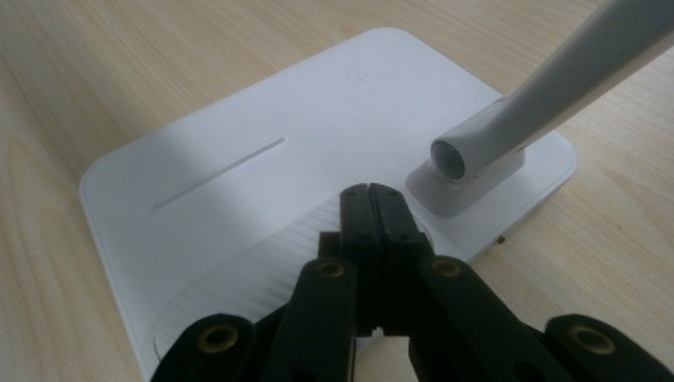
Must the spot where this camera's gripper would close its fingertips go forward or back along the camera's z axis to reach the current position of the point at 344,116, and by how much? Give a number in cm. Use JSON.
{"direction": "forward", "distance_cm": 3.9}

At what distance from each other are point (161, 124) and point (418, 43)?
0.136 metres

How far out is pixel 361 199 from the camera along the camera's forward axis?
97mm

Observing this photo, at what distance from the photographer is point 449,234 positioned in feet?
0.382

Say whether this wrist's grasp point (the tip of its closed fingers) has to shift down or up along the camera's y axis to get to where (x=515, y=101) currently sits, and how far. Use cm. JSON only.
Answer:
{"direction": "up", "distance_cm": 2.6}

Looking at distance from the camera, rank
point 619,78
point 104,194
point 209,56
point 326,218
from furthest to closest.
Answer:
1. point 209,56
2. point 104,194
3. point 326,218
4. point 619,78

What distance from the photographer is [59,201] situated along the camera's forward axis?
14.7 centimetres

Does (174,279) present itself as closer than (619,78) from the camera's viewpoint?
No

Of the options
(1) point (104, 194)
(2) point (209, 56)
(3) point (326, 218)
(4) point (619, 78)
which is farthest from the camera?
(2) point (209, 56)

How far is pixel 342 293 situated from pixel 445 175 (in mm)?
62

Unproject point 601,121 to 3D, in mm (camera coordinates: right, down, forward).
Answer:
(129, -34, 167)

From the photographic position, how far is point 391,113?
152 mm

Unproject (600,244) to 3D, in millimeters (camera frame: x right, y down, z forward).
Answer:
(103, 21, 134)

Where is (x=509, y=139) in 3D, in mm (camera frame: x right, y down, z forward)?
(41, -12, 82)

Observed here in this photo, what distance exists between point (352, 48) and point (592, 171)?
0.126 m

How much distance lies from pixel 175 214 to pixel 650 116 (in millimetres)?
222

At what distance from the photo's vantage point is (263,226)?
0.123m

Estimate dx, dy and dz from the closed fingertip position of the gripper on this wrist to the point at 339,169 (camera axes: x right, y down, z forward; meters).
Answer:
(-0.008, -0.015, 0.023)

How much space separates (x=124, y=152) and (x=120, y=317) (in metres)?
0.066

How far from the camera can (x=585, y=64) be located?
0.060 meters

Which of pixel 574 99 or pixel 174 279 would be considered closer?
pixel 574 99

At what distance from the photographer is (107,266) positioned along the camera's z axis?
11.8 cm

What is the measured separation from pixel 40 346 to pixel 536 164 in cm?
18.9

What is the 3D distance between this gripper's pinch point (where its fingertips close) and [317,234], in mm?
18

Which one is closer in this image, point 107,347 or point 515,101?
point 515,101

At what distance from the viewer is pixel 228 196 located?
130mm

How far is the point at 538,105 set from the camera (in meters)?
0.071
